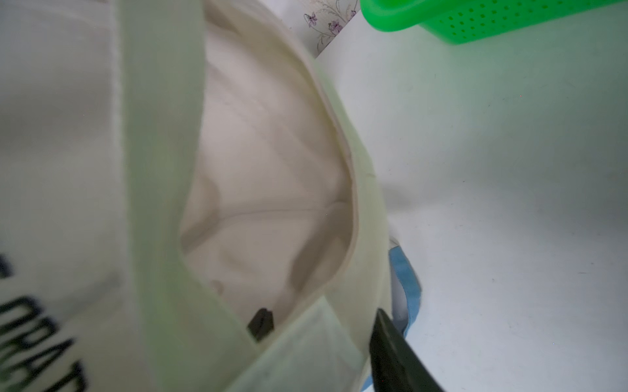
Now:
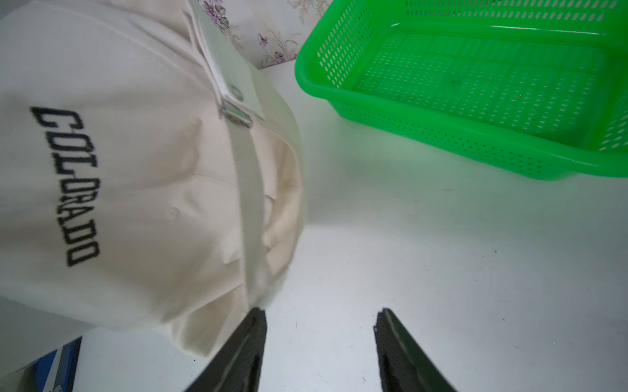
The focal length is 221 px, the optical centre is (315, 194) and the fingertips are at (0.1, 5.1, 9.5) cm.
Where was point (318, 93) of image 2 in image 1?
[402, 20]
